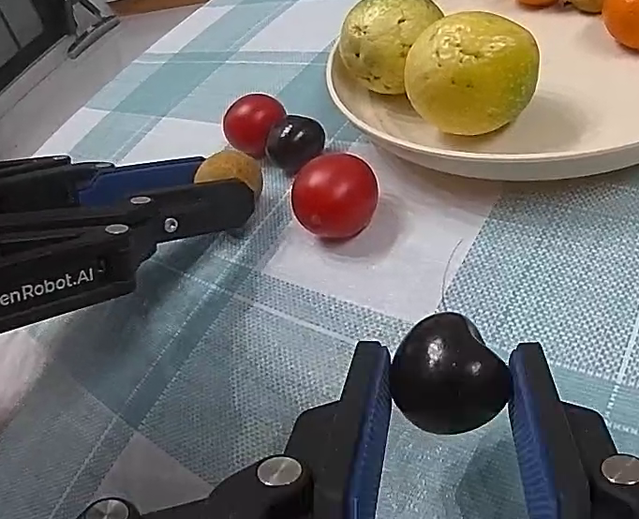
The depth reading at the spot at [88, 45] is 220cm.
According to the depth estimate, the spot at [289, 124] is 24cm from the camera.
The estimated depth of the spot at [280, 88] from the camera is 31cm.
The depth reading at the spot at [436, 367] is 11cm.
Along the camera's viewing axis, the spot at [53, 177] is 22cm out.
